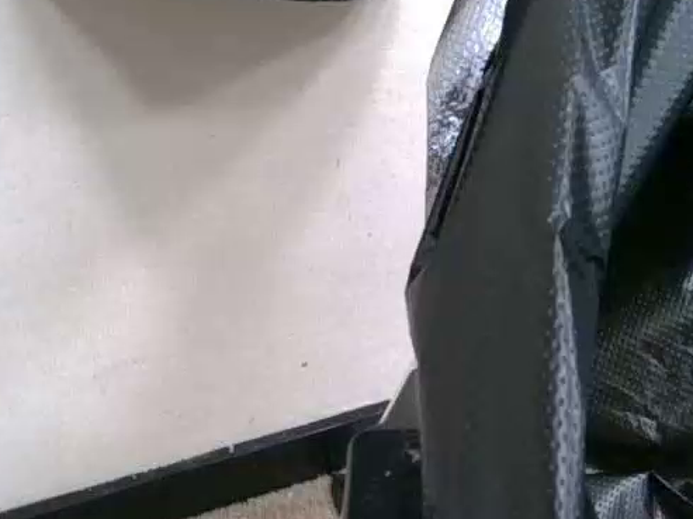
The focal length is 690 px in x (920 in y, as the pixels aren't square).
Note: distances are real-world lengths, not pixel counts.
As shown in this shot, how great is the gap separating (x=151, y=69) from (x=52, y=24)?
6.0 centimetres

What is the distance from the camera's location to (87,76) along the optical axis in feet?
1.436

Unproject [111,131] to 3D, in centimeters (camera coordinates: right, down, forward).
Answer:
(-14.9, -6.0, 45.8)

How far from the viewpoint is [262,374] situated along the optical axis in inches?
24.06

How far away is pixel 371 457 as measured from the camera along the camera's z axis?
13.0cm

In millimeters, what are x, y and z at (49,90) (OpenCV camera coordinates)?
(-176, -74, 430)

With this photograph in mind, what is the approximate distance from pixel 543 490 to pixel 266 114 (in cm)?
43.4

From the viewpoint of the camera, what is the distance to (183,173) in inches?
19.48

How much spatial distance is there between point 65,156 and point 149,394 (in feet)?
0.563

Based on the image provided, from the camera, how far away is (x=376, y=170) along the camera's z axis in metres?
0.576

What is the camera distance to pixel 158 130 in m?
0.472

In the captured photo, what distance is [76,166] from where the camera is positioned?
0.455m

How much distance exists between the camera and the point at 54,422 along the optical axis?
527 mm

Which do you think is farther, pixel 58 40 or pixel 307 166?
pixel 307 166

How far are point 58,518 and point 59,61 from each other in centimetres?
28.8

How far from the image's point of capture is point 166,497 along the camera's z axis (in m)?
0.609

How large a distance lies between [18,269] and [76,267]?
0.116 feet

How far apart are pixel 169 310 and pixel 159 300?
0.011 metres

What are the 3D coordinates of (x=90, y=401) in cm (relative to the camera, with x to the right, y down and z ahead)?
(-19.6, 8.3, 53.5)
